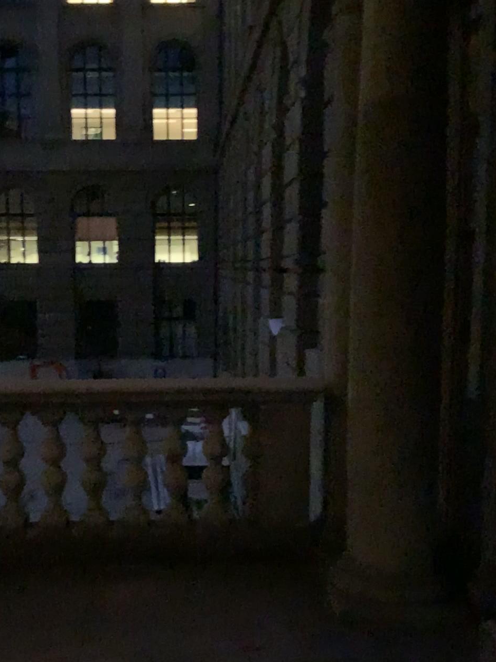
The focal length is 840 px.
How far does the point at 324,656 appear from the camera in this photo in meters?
3.46

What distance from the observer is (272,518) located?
180 inches

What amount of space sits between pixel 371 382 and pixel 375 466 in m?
0.38

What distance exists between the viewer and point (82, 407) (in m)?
4.56

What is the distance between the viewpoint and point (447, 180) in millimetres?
4405

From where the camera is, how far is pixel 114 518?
4.61m

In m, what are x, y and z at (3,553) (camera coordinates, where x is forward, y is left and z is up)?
(4.51, 1.35, -1.22)

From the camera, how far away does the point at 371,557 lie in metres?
3.85

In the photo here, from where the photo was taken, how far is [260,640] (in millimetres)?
3602

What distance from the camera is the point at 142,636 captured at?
362cm

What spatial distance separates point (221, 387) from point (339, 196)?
1.18 metres

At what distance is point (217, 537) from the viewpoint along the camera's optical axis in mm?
4595

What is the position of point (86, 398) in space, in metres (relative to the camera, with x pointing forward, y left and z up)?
(4.53, 0.88, -0.37)

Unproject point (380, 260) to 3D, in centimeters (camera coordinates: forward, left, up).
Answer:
(375, -58, 31)
